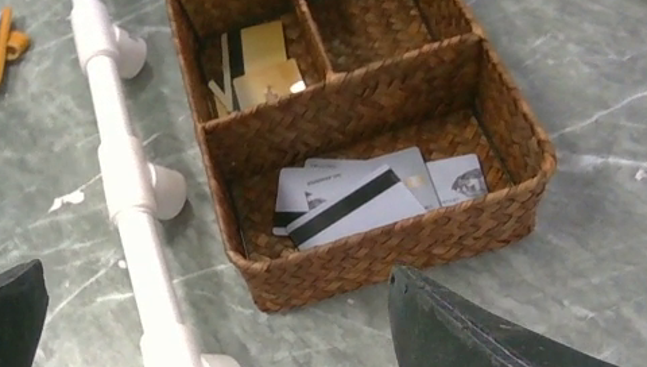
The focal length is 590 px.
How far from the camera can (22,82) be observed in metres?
0.531

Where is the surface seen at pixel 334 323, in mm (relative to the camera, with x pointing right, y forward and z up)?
(6, 386, -92)

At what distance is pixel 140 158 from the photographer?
1.318 feet

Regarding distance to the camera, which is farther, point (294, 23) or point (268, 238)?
point (294, 23)

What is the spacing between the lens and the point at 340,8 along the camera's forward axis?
0.514m

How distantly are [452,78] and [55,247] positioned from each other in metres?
0.322

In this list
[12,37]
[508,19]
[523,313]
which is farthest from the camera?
[12,37]

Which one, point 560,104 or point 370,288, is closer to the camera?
point 370,288

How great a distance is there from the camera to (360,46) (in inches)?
19.42

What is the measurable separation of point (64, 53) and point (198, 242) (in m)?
0.260

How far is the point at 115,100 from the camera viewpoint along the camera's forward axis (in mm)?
430

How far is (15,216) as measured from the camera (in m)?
0.459

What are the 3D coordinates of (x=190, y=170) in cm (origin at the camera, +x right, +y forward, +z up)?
(-10.7, 45.7, 1.0)

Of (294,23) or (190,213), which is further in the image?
(294,23)

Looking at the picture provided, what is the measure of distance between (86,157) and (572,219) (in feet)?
1.215

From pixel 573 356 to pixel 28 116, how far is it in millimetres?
526

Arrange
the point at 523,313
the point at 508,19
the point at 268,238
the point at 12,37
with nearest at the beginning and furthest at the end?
the point at 523,313
the point at 268,238
the point at 508,19
the point at 12,37

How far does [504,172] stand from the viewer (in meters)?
0.421

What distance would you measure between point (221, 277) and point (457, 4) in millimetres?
242

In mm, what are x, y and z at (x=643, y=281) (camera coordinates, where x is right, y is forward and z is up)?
(189, 378, -59)

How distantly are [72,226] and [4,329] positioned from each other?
359 millimetres

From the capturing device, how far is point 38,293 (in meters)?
0.135

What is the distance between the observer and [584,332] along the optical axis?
1.207 feet
